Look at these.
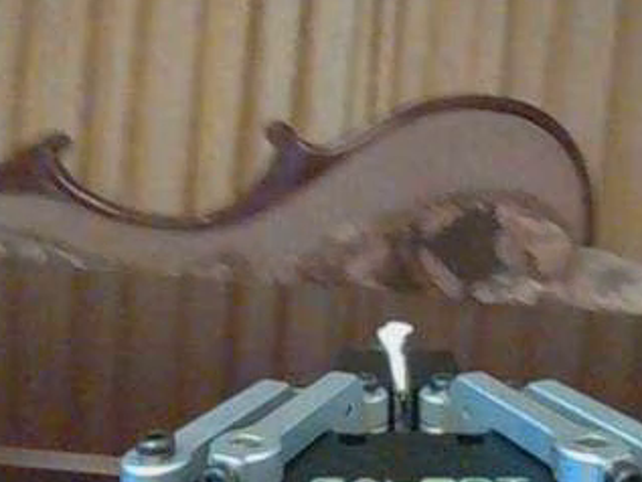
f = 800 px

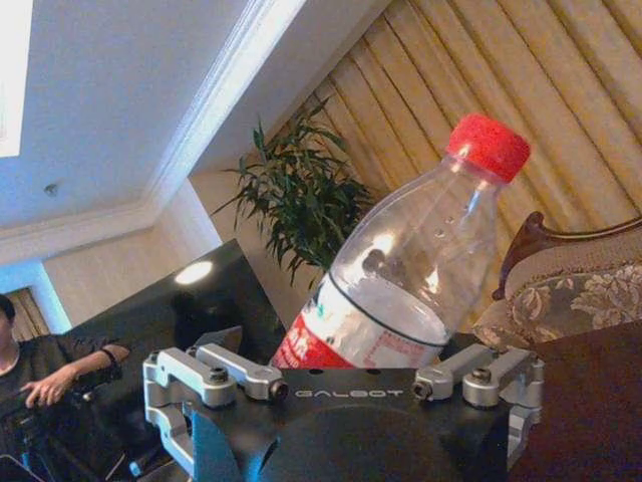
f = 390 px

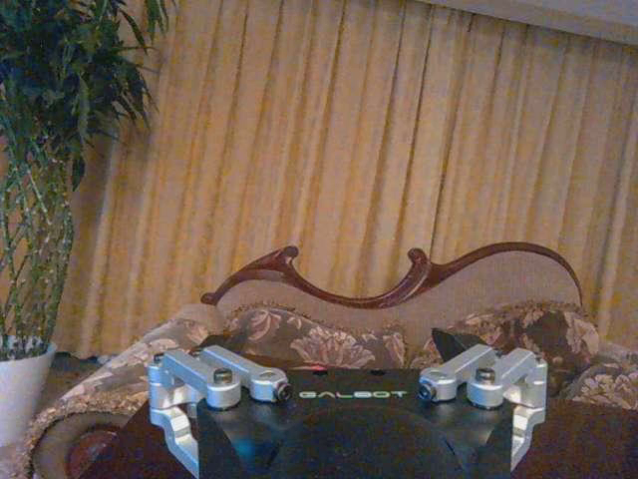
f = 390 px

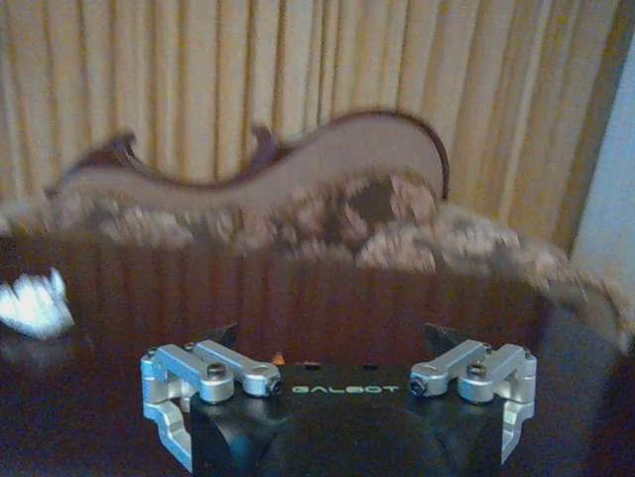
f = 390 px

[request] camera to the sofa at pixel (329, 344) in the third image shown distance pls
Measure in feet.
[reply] 4.8 feet
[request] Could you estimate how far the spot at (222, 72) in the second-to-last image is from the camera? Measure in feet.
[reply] 7.1 feet
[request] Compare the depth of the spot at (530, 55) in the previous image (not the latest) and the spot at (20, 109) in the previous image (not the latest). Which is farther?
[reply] the spot at (530, 55) in the previous image (not the latest)
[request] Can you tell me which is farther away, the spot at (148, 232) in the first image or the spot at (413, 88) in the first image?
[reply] the spot at (413, 88) in the first image
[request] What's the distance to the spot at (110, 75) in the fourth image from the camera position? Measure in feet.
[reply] 6.7 feet
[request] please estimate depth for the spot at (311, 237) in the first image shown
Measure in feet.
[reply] 6.3 feet
